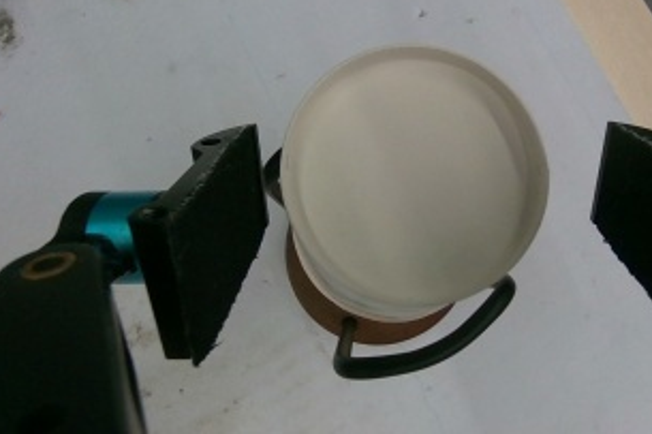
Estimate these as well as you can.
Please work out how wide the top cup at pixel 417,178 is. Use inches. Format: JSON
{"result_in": 2.3}
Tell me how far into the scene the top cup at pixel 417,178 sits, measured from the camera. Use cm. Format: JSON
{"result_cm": 10.4}
